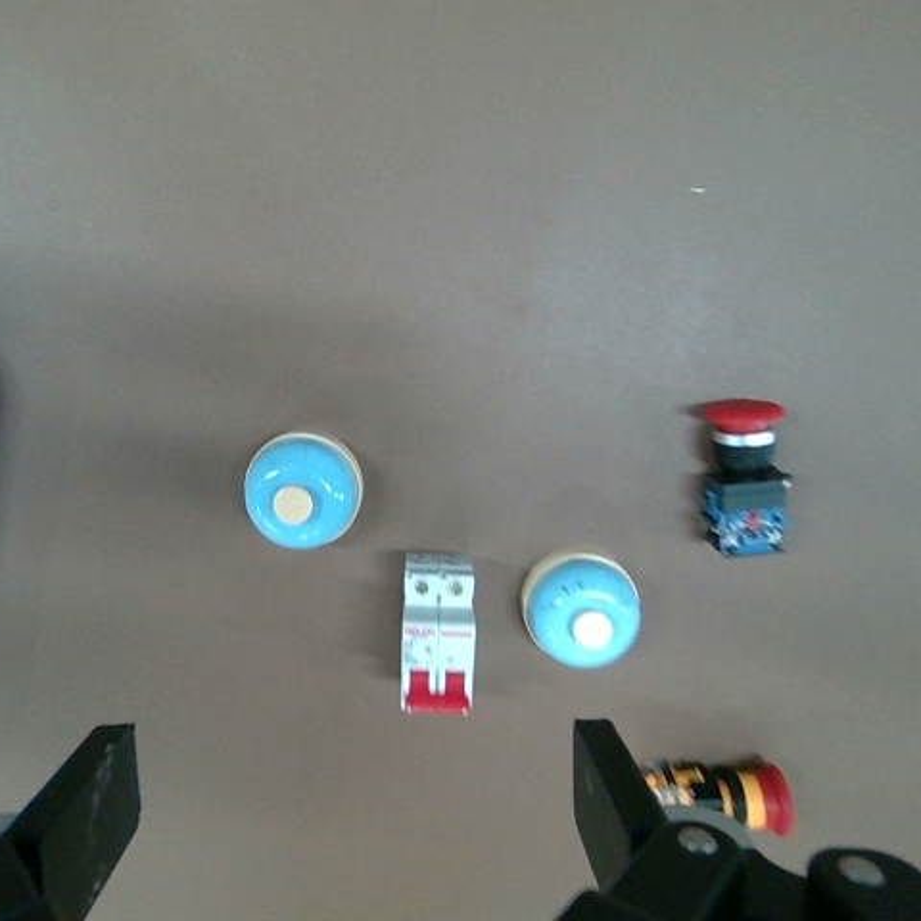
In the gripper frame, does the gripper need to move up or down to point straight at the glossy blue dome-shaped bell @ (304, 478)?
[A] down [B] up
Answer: [B]
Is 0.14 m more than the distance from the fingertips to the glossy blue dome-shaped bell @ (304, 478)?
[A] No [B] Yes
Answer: [A]
